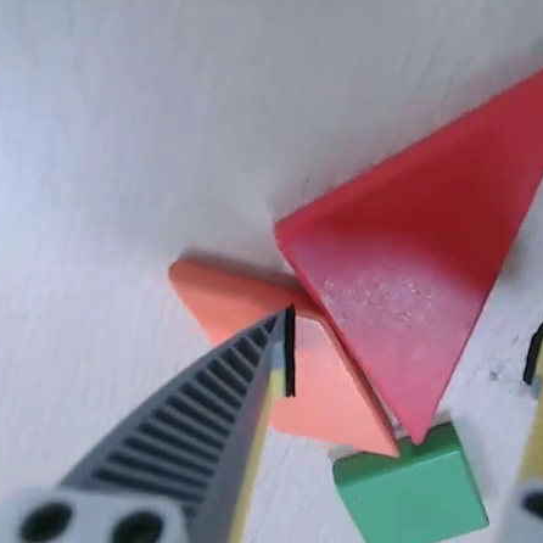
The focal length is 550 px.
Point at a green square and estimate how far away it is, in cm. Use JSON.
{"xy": [413, 493], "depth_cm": 15.1}
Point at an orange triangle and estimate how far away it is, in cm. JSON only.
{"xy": [320, 378], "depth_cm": 13.4}
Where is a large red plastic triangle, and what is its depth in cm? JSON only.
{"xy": [430, 263], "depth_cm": 12.0}
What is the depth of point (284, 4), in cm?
9.7
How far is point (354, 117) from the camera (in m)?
0.108
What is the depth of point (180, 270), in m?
0.119
